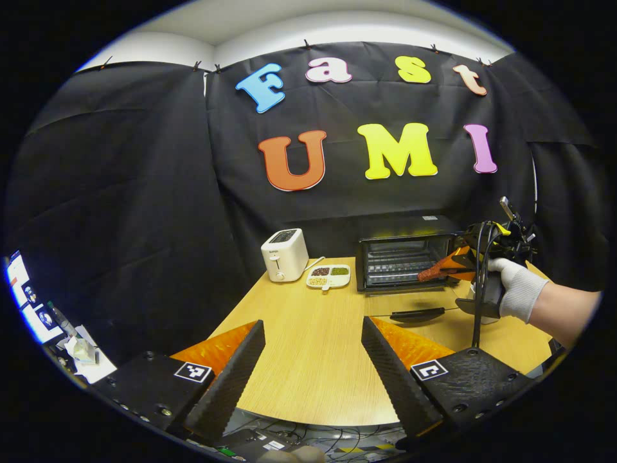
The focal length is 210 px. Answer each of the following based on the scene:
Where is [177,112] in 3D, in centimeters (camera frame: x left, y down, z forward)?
(55.1, -56.5, 58.6)

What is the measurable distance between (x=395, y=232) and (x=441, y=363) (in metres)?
0.500

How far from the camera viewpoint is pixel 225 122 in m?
0.757

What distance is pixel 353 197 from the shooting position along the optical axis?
0.820 m

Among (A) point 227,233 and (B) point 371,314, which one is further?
(A) point 227,233

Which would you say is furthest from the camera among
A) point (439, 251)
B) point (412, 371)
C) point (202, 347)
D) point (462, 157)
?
point (462, 157)

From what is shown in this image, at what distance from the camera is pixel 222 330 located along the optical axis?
0.456 meters

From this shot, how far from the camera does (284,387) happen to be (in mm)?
278

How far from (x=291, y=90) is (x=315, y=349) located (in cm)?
108.5

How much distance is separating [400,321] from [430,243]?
0.366 meters

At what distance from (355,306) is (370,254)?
0.252 m

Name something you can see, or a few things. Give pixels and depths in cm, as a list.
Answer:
- bench [317,347]: 38.3 cm
- oven door [416,314]: 37.9 cm
- white toaster [285,254]: 66.3 cm
- divided dish [328,276]: 66.0 cm

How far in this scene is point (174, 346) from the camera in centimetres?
58.8

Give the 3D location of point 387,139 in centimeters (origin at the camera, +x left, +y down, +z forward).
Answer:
(-32.5, -43.7, 72.9)

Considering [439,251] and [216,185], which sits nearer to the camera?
[439,251]

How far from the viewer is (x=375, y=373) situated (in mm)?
283

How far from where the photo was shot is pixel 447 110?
61.0 centimetres

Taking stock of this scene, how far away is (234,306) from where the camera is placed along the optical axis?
911 mm
